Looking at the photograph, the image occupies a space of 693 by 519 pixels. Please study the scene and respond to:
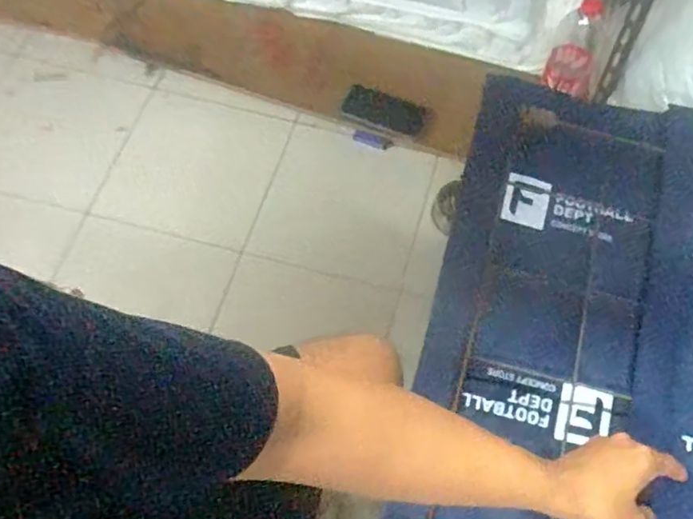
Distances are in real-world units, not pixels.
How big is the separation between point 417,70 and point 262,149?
1.147ft

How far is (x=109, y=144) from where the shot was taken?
1.254 meters

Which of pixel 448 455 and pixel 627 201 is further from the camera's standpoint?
pixel 627 201

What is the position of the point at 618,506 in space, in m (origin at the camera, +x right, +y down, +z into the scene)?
(0.211, 0.191, 0.439)

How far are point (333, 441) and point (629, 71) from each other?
3.008ft

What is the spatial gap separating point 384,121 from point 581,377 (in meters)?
0.773

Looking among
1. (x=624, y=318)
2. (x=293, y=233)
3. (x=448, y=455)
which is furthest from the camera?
(x=293, y=233)

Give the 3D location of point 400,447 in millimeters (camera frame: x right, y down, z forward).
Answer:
(39, 128, 407)

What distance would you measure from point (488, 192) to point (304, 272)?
534 mm

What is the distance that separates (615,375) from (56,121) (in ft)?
3.800

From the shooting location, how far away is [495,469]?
42.1 centimetres

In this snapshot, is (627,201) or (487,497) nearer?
(487,497)

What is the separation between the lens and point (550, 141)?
2.182 feet

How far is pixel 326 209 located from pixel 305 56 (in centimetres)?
32.7

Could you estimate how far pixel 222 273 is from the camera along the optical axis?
1.138m

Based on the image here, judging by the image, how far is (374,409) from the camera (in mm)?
407

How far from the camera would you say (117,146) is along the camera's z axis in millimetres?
1246

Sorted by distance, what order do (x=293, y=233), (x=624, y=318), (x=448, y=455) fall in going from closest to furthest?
(x=448, y=455)
(x=624, y=318)
(x=293, y=233)

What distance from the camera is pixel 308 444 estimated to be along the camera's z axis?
0.393 metres

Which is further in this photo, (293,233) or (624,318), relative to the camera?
(293,233)

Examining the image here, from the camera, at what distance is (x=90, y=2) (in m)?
1.381

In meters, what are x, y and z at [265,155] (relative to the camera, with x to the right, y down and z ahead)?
(-0.149, -0.203, 1.218)

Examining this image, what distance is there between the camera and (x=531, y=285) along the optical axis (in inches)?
24.42
